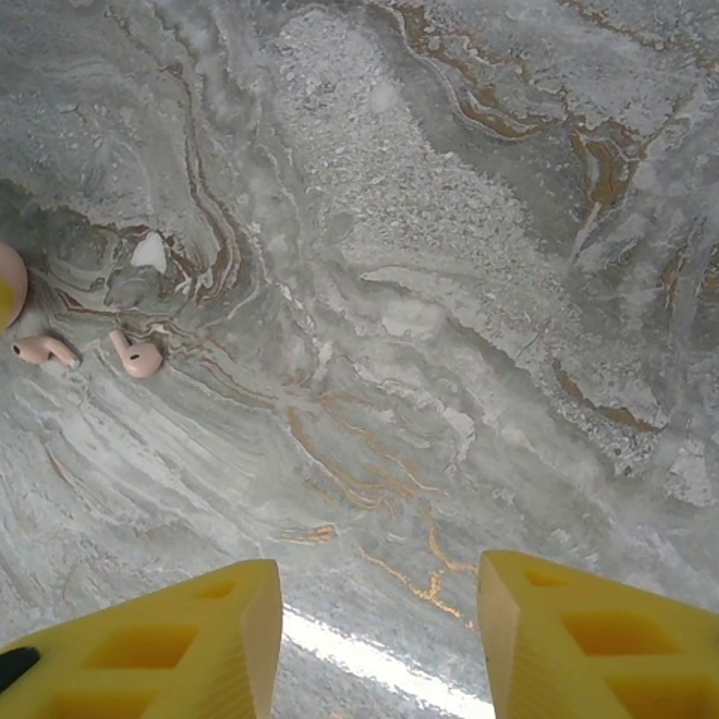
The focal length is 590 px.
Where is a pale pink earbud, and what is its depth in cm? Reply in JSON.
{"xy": [35, 351], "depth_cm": 27.8}
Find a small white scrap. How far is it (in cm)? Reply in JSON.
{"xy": [149, 253], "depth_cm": 27.2}
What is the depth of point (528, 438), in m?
0.200
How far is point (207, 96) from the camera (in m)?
0.269
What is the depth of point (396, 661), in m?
0.208
